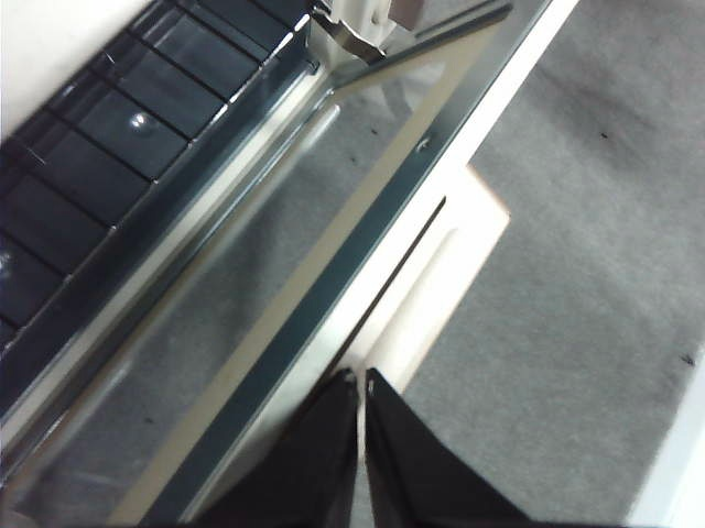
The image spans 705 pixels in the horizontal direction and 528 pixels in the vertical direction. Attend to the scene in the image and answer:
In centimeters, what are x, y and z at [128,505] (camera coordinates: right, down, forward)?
(-5.7, 6.0, 12.4)

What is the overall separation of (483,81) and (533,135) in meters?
0.25

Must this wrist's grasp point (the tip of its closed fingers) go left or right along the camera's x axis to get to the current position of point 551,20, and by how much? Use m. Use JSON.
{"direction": "right", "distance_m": 0.045}

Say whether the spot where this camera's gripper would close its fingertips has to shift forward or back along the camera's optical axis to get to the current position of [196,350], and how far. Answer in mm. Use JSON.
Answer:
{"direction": "forward", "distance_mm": 153}

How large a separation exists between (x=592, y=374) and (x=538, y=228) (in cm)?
9.7

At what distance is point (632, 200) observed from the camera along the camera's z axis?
34.1 centimetres

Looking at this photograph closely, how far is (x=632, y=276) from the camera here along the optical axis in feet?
1.08

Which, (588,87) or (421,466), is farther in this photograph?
(588,87)

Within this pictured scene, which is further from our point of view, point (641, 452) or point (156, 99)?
point (641, 452)

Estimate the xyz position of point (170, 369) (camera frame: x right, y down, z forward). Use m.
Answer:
(-0.103, 0.057, 0.272)

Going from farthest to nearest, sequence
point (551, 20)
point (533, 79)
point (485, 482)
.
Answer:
point (533, 79)
point (551, 20)
point (485, 482)

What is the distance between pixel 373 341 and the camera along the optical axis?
121 mm

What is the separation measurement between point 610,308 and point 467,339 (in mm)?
98

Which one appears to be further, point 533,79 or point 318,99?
point 533,79

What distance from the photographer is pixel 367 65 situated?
259mm

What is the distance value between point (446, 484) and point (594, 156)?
0.33 m

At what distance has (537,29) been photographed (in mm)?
119

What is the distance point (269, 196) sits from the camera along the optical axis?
0.991ft

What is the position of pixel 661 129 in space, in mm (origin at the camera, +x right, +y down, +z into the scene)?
(214, -97, 358)

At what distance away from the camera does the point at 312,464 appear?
0.08m

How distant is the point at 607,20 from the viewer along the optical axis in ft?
1.23

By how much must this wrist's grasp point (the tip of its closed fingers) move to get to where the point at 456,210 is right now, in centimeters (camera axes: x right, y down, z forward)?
(3.0, -4.7, 3.8)

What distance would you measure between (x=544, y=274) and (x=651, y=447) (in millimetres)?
121

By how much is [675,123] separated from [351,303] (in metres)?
0.36

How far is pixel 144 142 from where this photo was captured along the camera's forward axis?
0.27 metres

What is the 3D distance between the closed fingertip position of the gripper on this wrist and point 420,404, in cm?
17.7

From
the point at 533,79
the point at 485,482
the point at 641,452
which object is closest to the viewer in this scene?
the point at 485,482
